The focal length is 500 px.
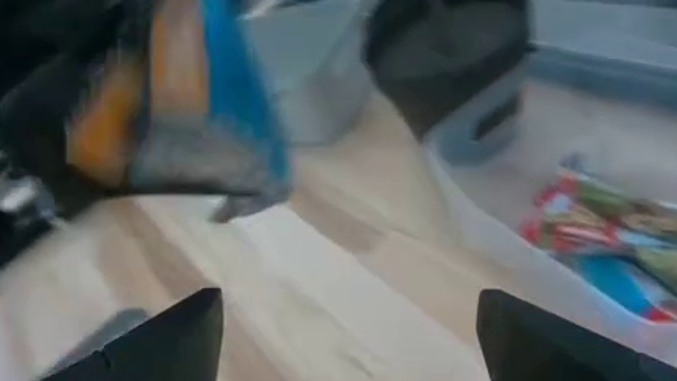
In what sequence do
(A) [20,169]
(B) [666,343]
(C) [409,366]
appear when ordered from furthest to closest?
(C) [409,366], (B) [666,343], (A) [20,169]

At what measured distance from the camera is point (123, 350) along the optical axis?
0.070m

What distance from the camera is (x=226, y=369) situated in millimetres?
354

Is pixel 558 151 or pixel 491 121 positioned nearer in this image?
pixel 491 121

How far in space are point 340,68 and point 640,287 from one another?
0.316 metres

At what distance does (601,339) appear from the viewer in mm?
82

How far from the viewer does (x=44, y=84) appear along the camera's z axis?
154 mm

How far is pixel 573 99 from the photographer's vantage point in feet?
1.373

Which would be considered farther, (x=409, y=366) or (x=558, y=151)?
(x=558, y=151)

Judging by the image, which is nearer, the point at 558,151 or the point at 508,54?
the point at 508,54

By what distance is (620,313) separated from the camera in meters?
0.249

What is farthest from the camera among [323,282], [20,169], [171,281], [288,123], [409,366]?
[288,123]

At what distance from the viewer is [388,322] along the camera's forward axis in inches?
13.20

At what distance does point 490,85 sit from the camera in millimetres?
340

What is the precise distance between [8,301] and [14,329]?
0.058 m

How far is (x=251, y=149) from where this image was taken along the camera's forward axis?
176 mm

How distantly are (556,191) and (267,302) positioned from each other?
22.0 centimetres

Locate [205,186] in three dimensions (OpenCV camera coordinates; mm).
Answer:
(-48, -1, 179)

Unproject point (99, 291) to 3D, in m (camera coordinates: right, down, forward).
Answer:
(-0.235, 0.100, 0.475)

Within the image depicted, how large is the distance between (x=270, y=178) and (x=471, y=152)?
0.702 feet

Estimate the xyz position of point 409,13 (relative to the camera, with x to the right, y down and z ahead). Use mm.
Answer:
(58, -147, 433)

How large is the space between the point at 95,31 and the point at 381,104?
0.363 m

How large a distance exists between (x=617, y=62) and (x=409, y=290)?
238mm
